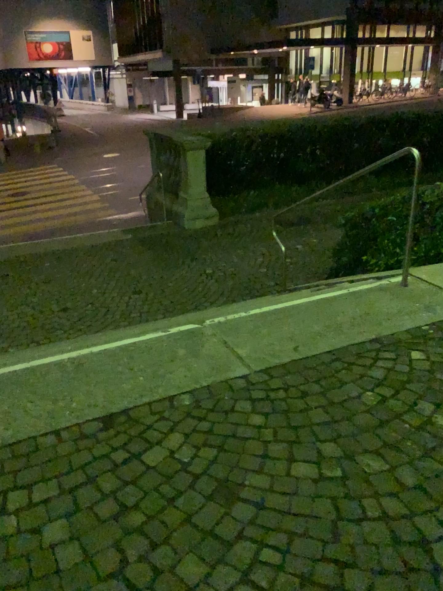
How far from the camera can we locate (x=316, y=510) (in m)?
1.76

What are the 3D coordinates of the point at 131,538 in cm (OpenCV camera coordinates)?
(-30, 85, 168)

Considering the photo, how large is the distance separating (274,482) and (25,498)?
95cm

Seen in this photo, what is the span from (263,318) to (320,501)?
1.51m

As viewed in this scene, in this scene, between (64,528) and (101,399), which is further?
(101,399)

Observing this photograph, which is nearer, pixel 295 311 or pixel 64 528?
pixel 64 528

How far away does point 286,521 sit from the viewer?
1722mm

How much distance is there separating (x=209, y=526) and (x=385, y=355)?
1.45 m

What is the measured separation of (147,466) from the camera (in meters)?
1.99

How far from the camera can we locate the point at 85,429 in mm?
2236

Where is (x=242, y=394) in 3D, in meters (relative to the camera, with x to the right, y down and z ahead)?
(0.11, 0.53, 2.45)

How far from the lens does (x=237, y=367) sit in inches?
105

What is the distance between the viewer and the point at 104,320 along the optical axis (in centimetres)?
493

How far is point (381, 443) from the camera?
2076mm

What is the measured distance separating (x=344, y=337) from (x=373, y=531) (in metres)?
1.38

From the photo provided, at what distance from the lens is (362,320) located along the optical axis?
10.2 feet

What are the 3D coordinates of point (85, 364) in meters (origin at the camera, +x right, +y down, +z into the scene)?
(-0.76, 0.43, 2.76)

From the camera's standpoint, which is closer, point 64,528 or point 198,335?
point 64,528

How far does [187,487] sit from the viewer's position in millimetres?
1883

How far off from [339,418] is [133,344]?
4.27 feet

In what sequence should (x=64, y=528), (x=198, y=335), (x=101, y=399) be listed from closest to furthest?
(x=64, y=528) < (x=101, y=399) < (x=198, y=335)

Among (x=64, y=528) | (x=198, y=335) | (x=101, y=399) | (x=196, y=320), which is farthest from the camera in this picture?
(x=196, y=320)

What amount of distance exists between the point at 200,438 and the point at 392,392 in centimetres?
97
